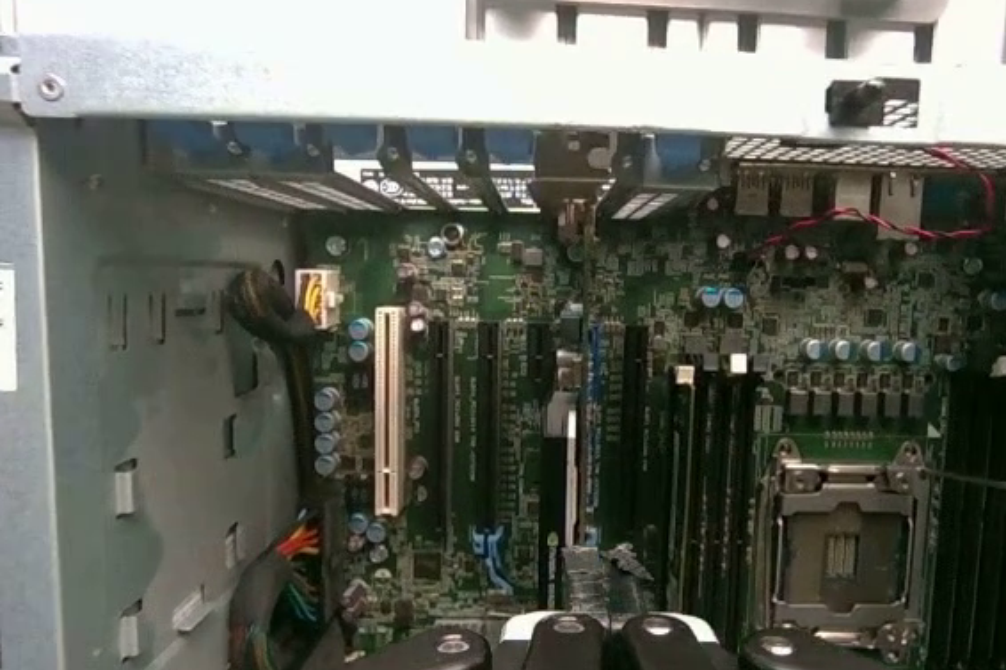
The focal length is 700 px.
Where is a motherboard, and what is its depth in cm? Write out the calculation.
Pixel: (697, 397)
Edge pixels: (316, 417), (947, 437)
Span in the image = √((947 − 316)² + (437 − 417)²) = 631 px
Real span ≈ 27.2 cm
Distance = focal length × real span / span in the image = 700 × 27.2 / 631 = 30.2 cm
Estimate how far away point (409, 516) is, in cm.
30.3
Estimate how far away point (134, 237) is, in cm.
17.9
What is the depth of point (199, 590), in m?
0.22
